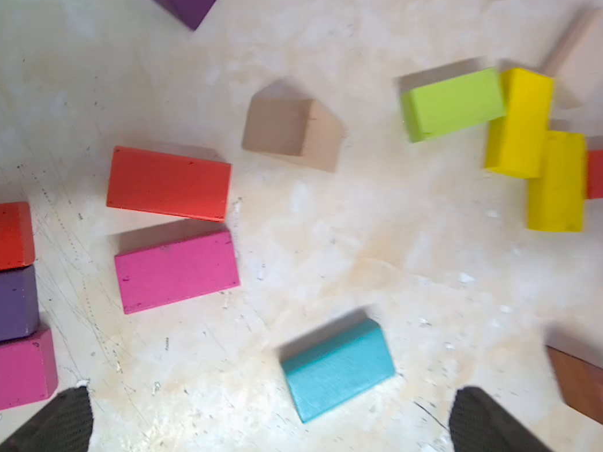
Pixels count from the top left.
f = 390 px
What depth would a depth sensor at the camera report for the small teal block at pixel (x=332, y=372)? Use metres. About 0.215 meters.
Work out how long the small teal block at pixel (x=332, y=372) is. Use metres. About 0.060 meters, I think.
